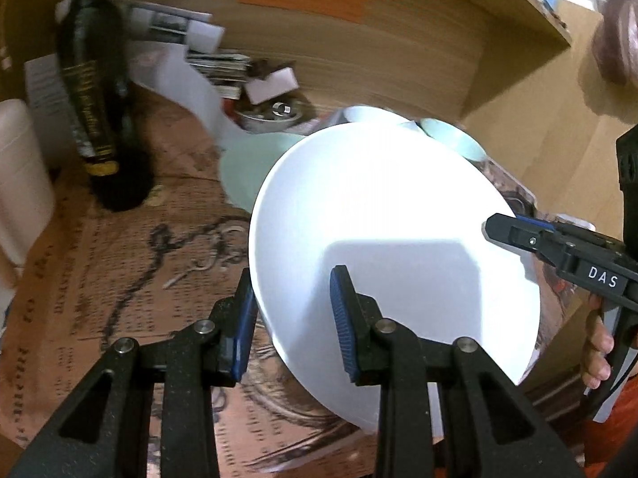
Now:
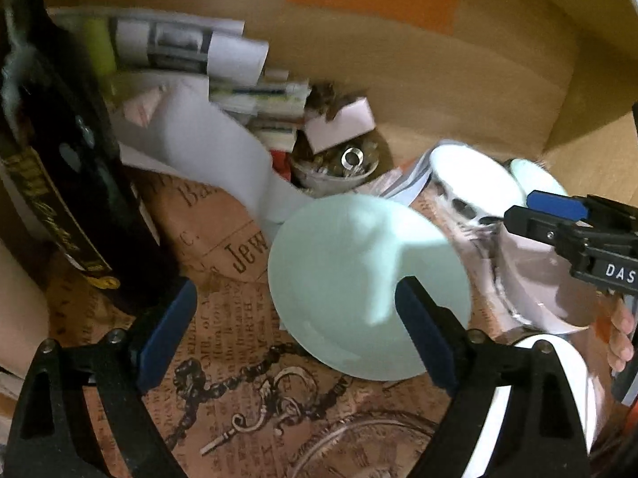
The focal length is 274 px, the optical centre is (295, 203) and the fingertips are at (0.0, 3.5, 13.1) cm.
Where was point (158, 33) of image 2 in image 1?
[157, 16]
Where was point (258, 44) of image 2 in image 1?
[219, 28]
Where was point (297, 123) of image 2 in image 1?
[241, 80]
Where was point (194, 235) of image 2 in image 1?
[169, 145]
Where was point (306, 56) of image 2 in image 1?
[249, 41]
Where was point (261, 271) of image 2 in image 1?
[213, 172]
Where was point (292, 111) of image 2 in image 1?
[239, 72]
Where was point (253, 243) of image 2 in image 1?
[209, 153]
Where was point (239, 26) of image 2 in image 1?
[206, 16]
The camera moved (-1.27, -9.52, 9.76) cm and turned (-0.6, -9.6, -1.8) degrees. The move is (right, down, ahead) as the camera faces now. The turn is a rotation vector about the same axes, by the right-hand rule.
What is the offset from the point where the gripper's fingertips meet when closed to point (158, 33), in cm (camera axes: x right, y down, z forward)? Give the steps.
Match in image 1: (157, 16)
Lens distortion: too large to triangulate
Depth by eye ≈ 14.0 cm
Right of the camera ≈ -9.1 cm
Down from the camera ≈ -11.4 cm
Offset = (right, down, depth) - fingertips = (-9.1, -11.4, 14.0) - (0.0, 3.5, 13.1) = (-9.1, -14.9, 0.9) cm
Between the fingers? no
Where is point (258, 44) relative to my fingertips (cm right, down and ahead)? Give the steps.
Match in image 1: (219, 28)
Lens distortion: too large to triangulate
Depth by eye ≈ 16.3 cm
Right of the camera ≈ -2.5 cm
Down from the camera ≈ -10.9 cm
Offset = (right, down, depth) - fingertips = (-2.5, -10.9, 16.3) - (0.0, 3.5, 13.1) = (-2.5, -14.4, 3.2) cm
Between the fingers? no
